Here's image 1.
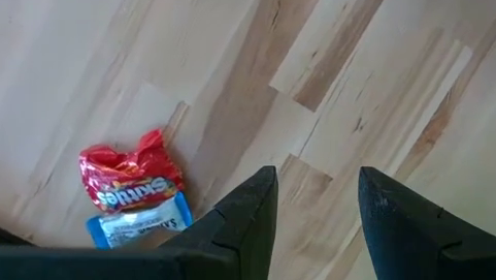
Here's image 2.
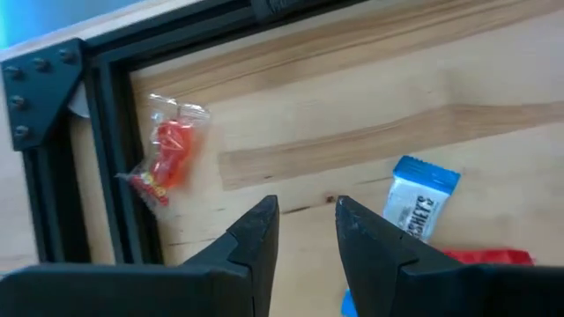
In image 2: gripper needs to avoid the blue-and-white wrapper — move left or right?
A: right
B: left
B
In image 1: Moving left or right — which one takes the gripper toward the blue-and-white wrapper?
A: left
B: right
A
